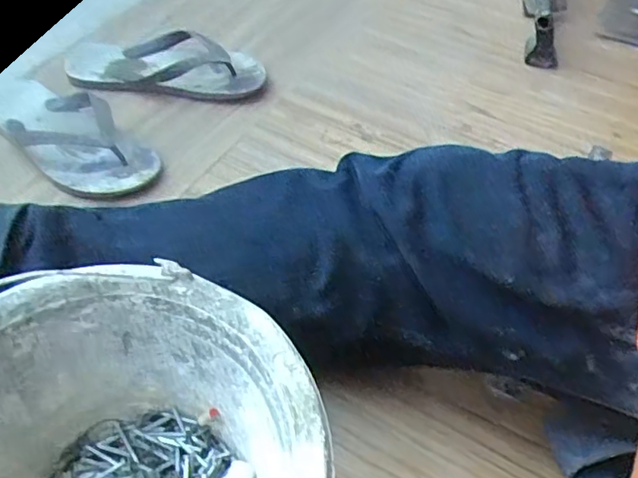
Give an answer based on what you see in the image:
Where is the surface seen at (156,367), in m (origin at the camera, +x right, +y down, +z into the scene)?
(-0.116, 0.092, 0.426)

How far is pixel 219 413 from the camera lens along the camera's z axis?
1.403 feet

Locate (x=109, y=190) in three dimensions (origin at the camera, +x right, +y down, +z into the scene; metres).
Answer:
(-0.217, -0.050, 0.620)

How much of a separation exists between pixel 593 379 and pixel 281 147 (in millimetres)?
422

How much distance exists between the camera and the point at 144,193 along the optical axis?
628 millimetres

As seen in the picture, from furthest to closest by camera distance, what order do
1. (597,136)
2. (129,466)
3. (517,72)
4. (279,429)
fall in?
(517,72)
(597,136)
(129,466)
(279,429)

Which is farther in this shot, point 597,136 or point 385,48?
point 385,48

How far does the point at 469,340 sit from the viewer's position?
0.402m

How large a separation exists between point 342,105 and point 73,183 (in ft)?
1.059

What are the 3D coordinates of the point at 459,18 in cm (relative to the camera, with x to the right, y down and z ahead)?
(20.6, -32.5, 87.9)

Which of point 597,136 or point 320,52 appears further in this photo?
point 320,52

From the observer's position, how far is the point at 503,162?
40.7 centimetres

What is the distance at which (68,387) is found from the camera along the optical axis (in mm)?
414

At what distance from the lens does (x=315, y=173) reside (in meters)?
0.456

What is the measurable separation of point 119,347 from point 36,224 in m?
0.133

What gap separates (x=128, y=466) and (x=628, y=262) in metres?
0.372

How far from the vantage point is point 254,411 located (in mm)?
385

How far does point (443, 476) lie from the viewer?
0.458 m

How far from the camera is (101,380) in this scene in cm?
42.4

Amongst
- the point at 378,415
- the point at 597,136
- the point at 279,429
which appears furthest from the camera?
the point at 597,136

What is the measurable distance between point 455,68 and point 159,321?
22.25 inches

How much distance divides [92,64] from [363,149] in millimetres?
351

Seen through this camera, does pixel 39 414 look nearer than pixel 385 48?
Yes
